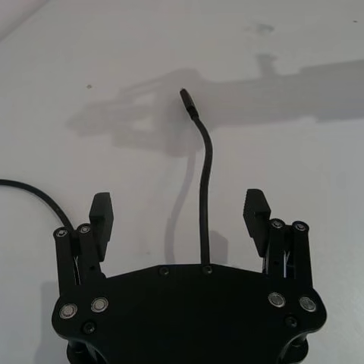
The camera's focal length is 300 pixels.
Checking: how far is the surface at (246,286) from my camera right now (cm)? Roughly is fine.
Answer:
10 cm
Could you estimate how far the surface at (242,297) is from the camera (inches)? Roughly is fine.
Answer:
4 in
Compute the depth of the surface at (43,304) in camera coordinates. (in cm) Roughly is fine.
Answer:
20 cm
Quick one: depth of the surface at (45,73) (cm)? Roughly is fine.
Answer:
36 cm
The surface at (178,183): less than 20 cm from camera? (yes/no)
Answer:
No
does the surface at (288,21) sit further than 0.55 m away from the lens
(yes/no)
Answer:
No
